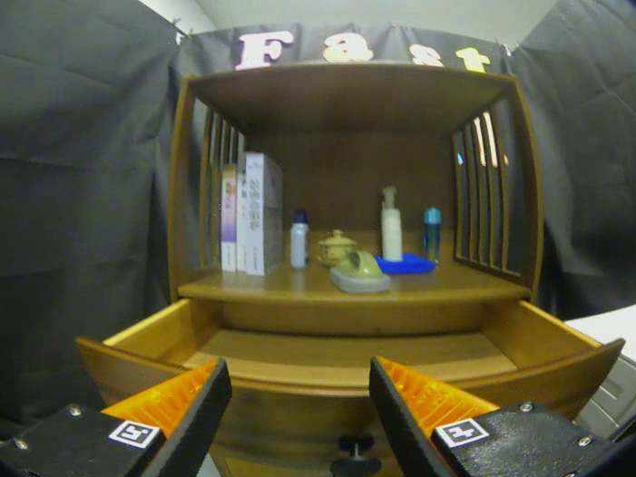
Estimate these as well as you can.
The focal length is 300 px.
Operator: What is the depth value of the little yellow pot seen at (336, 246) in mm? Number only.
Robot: 603
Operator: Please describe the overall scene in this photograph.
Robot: A wooden cabinet with an open shelf and a pulled-out drawer stands in front of dark hanging fabric. Several household items are arranged on the shelf, and decorative letters are positioned along the top. Two gripper fingers with orange pads extend into view from the bottom of the image.
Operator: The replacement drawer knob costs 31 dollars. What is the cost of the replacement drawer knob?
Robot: The replacement drawer knob costs 31 dollars.
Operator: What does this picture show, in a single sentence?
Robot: The picture shows a robotic gripper facing a wooden shelf unit that holds various household items above an open drawer.
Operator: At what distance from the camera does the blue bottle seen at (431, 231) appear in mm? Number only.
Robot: 607
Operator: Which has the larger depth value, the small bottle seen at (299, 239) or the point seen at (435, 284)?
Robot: small bottle
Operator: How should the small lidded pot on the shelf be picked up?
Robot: Gently, keeping it upright and level.
